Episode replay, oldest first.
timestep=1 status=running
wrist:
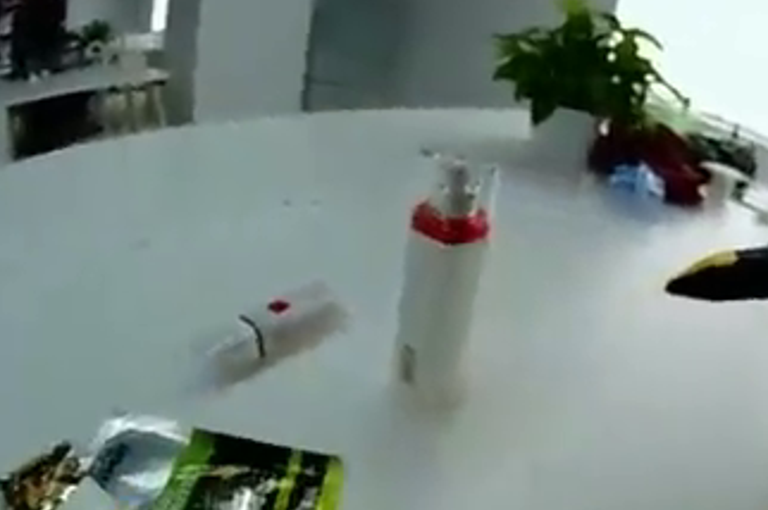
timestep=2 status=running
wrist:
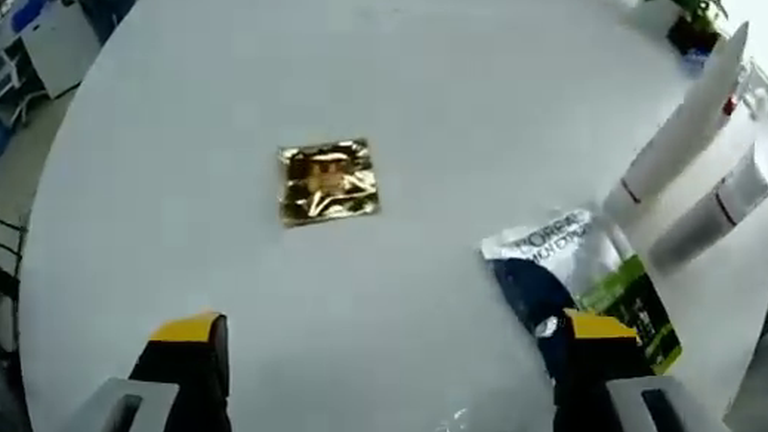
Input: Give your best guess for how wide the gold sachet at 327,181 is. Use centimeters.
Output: Roughly 6.1 centimeters.
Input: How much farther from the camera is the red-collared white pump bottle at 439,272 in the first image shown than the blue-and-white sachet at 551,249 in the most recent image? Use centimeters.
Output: 10.2 centimeters.
